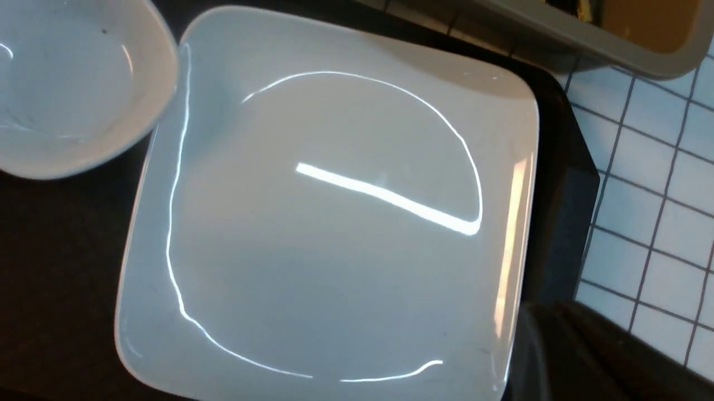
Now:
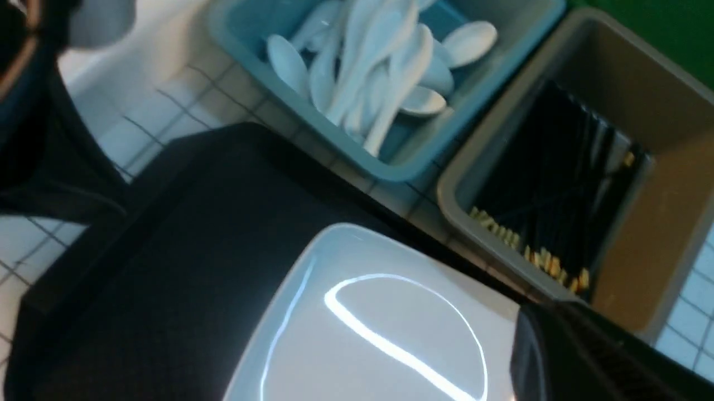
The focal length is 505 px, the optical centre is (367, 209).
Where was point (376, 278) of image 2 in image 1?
[296, 81]
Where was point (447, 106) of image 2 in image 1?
out of view
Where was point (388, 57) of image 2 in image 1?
out of view
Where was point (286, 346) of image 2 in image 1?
[193, 201]
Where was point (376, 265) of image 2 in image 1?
[290, 64]
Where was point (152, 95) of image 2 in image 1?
out of view
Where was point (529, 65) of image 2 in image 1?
out of view
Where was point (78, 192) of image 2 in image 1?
out of view
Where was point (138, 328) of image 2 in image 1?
out of view
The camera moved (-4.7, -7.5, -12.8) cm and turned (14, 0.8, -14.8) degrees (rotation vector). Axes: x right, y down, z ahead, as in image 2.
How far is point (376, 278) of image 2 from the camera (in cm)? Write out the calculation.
Same point in image 1: (296, 81)
Lens distortion: small
With the camera's turn undone = (296, 81) rotated by (-14, -0.8, 14.8) degrees = (310, 191)
Parallax in y = 191 − 278 = -87 px
Pixels from centre = 191 − 209 = -18 px
Depth = (focal length × move down − pixels from centre × move ahead) / parallax = (505 × (-7.5) − (-18) × (-12.8)) / (-87) = (-3787.5 − 230.4) / (-87) = -4017.9 / (-87) = 46.2 cm
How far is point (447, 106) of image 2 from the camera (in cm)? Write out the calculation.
Same point in image 1: out of view, so can't triangulate
Estimated depth ≈ 50.6 cm
